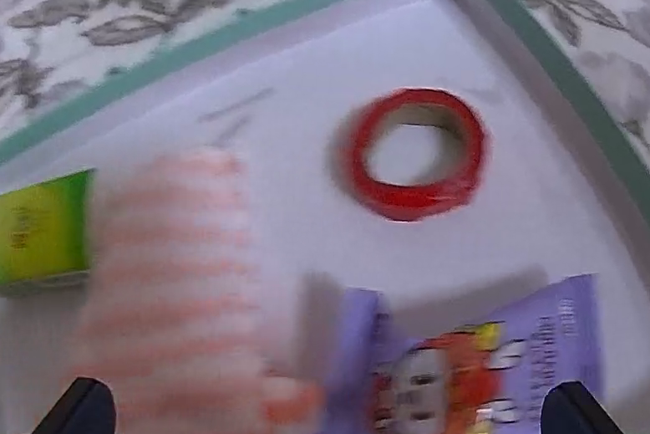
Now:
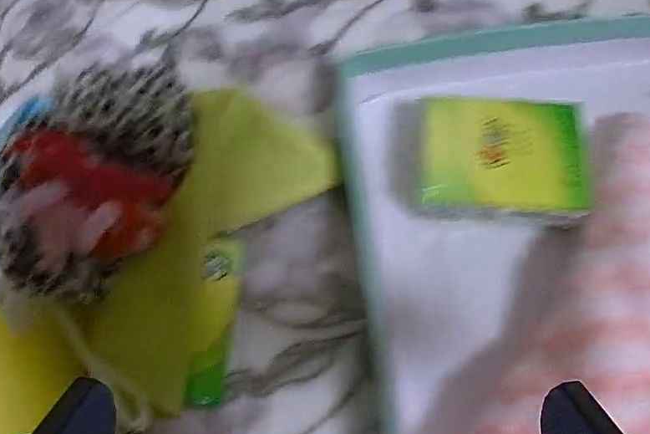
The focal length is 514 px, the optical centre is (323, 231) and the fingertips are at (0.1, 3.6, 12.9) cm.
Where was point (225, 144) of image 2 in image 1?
out of view
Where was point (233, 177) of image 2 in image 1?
out of view
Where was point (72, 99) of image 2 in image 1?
out of view
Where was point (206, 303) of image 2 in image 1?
out of view
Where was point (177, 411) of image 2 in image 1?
out of view
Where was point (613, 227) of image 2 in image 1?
[96, 279]
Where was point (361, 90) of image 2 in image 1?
out of view
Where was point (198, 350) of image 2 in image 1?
out of view
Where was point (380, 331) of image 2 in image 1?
out of view
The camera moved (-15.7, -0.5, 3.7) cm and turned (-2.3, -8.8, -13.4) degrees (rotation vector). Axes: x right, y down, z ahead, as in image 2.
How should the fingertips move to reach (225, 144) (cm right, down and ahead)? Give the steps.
Same point in image 1: out of view, so can't triangulate
Estimated depth ≈ 18.9 cm
Right of the camera = (x - centre x) * depth / focal length = (225 - 323) * 18.9 / 514 = -3.6 cm
Down from the camera = (y - centre y) * depth / focal length = (144 - 231) * 18.9 / 514 = -3.2 cm
Offset = (right, down, depth) - fingertips = (-3.6, -3.2, 18.9) - (0.1, 3.6, 12.9) = (-3.7, -6.8, 6.0) cm
Would the fingertips close on that exact spot? no
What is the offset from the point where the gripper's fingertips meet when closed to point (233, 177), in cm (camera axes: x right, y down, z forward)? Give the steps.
Same point in image 1: out of view, so can't triangulate
Estimated depth ≈ 19.4 cm
Right of the camera = (x - centre x) * depth / focal length = (233 - 323) * 19.4 / 514 = -3.4 cm
Down from the camera = (y - centre y) * depth / focal length = (177 - 231) * 19.4 / 514 = -2.0 cm
Offset = (right, down, depth) - fingertips = (-3.4, -2.0, 19.4) - (0.1, 3.6, 12.9) = (-3.5, -5.6, 6.5) cm
Would the fingertips close on that exact spot? no
